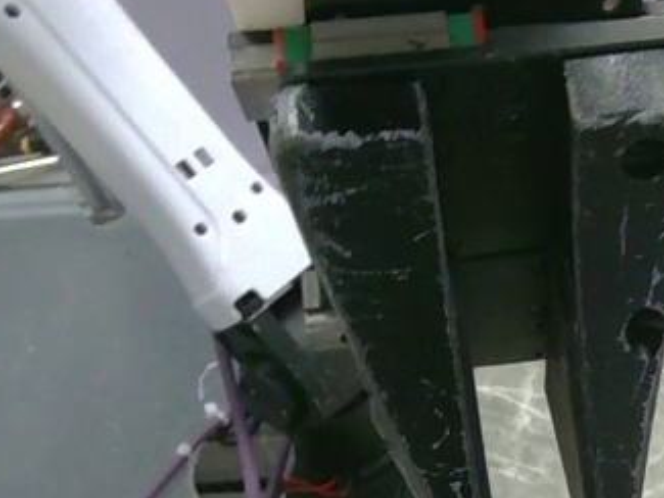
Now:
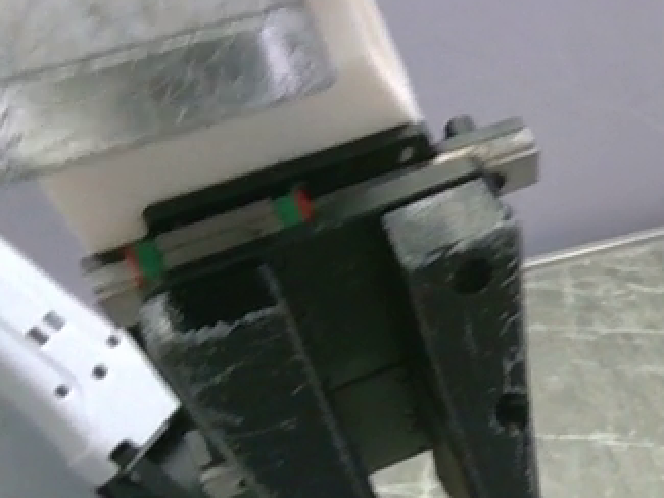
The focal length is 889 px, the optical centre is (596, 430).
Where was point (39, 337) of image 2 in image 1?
[187, 171]
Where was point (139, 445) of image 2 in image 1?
[265, 298]
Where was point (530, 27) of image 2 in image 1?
out of view
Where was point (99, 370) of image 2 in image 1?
[238, 214]
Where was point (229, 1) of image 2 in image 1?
out of view
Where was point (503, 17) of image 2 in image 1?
out of view
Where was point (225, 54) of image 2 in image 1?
out of view
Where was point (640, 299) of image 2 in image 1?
out of view
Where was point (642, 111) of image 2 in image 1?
out of view
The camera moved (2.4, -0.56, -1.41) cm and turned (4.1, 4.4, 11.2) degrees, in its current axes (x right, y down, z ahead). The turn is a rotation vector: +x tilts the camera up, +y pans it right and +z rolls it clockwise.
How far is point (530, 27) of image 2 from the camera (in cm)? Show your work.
Same point in image 1: out of view, so can't triangulate
Depth ≈ 62.9 cm
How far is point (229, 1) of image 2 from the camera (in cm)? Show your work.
Same point in image 1: out of view, so can't triangulate
Depth ≈ 9.5 cm
